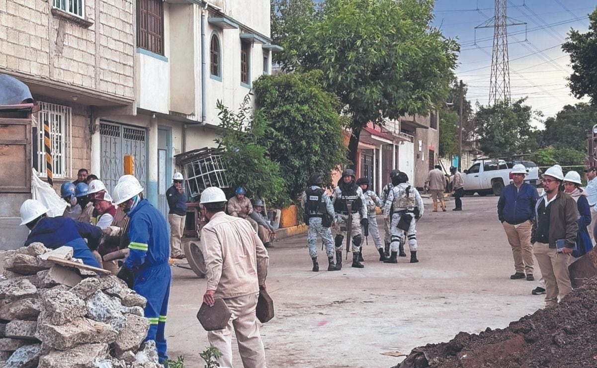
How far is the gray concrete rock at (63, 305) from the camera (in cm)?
575.0
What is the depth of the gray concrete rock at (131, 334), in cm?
618.8
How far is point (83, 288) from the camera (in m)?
6.078
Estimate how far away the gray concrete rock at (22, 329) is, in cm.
605.1
